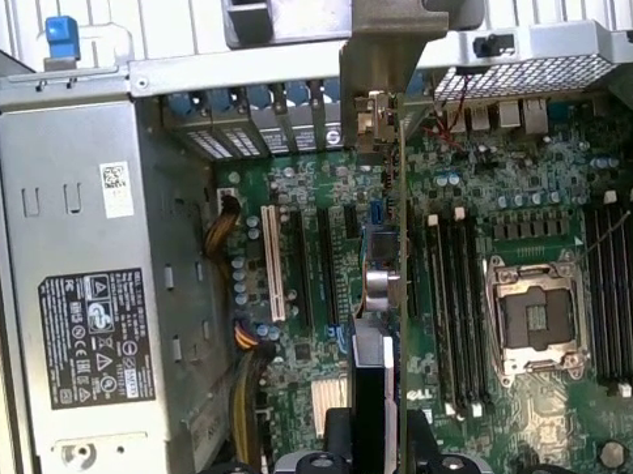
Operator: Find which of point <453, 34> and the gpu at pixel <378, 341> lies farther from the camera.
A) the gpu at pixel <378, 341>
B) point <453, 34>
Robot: B
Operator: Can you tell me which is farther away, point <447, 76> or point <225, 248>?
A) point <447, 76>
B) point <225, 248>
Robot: B
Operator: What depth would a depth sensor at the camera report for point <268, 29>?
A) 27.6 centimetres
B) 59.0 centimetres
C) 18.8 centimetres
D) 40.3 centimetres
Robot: D
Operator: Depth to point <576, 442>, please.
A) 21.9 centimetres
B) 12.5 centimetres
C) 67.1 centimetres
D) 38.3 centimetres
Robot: D
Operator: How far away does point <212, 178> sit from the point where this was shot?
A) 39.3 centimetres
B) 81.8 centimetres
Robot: A
